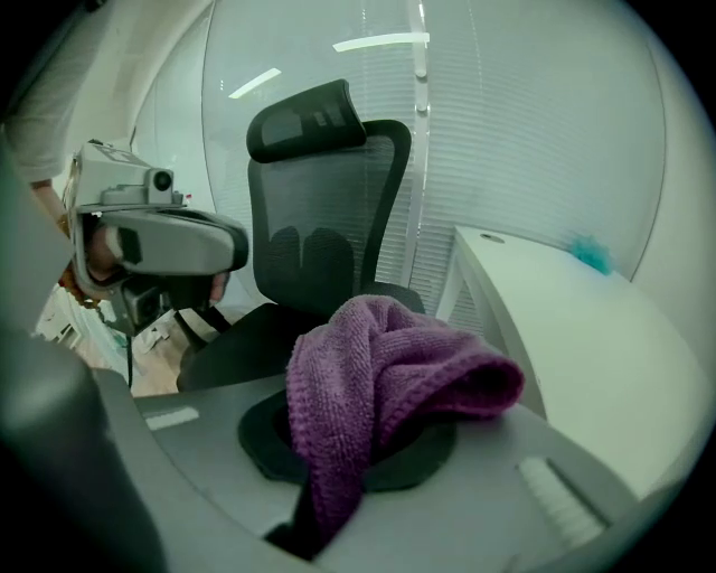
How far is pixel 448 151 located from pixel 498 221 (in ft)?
0.856

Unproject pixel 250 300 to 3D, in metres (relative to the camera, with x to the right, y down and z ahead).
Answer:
(-0.555, 0.095, 0.799)

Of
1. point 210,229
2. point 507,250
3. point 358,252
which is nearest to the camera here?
point 210,229

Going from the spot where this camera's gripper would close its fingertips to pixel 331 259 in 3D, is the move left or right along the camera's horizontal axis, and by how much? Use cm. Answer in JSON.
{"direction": "left", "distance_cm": 6.3}

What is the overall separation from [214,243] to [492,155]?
63.3 centimetres

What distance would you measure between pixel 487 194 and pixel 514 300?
0.428m

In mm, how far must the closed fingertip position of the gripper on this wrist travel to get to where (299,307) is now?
494

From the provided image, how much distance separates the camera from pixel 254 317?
51.4 cm

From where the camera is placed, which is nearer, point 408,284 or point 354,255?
point 354,255

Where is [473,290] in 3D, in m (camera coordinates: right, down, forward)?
(0.218, 0.015, 0.277)

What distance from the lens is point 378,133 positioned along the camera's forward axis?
31.1 cm

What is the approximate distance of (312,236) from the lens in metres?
0.471

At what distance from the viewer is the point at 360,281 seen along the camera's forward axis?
474 mm

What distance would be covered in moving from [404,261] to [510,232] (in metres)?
0.374

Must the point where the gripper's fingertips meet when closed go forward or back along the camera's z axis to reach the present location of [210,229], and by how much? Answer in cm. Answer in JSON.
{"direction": "back", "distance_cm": 3.8}

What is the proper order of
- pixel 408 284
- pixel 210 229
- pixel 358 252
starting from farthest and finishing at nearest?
pixel 408 284
pixel 358 252
pixel 210 229

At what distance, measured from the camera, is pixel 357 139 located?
1.047 feet

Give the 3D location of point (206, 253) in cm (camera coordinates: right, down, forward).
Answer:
(-7.8, -1.5, 7.1)

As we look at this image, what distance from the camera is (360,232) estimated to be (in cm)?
42.9

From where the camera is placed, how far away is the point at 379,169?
352 millimetres

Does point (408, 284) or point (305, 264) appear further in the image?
point (408, 284)

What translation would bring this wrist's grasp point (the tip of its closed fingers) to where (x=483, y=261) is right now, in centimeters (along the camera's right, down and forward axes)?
(22.3, -8.9, 13.9)

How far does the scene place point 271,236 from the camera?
0.509 meters

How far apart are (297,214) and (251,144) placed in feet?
0.862

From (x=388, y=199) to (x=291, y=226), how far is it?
0.964 feet

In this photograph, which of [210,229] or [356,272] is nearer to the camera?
[210,229]

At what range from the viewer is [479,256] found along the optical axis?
260mm
